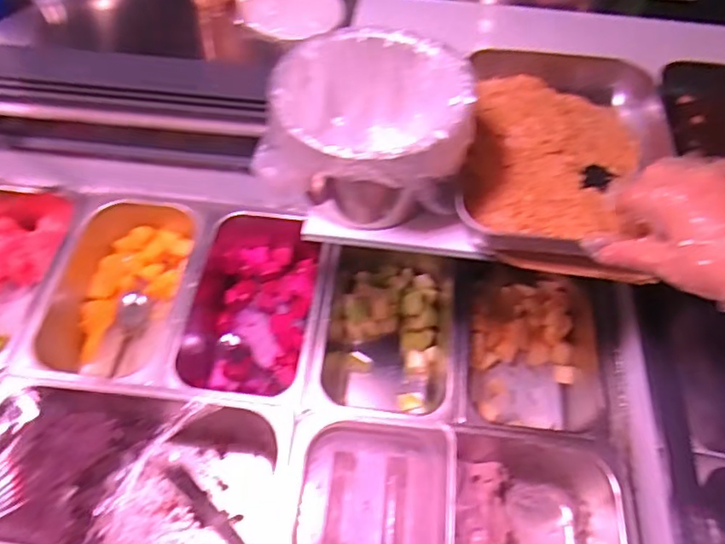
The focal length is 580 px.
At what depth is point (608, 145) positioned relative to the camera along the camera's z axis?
1.932 ft

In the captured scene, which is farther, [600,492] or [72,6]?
[72,6]

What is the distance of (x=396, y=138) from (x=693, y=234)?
295mm

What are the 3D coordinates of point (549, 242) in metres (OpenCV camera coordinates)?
(0.162, -0.025, 0.505)

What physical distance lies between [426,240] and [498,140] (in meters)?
0.132

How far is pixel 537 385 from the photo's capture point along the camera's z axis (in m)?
0.723

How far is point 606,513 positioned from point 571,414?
136 mm

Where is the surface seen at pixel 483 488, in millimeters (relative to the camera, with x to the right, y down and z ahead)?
(128, 229, 619)

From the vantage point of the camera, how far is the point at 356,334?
0.764m

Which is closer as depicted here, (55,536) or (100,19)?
(55,536)

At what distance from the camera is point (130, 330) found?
76.1 cm

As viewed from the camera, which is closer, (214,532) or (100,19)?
(214,532)

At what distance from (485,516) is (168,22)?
1.016 m

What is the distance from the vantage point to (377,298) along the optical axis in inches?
30.34

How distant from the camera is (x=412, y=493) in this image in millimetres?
577

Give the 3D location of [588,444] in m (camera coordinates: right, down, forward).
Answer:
(0.234, 0.179, 0.606)

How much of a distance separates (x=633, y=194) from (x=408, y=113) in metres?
0.230

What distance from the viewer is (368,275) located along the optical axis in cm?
79.7

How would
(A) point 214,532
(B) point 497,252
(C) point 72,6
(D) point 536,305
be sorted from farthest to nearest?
1. (C) point 72,6
2. (D) point 536,305
3. (A) point 214,532
4. (B) point 497,252

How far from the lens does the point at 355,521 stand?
56.7cm

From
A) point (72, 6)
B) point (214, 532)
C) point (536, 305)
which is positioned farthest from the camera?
point (72, 6)

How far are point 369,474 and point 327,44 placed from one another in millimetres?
412

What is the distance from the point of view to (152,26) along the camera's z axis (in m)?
1.103
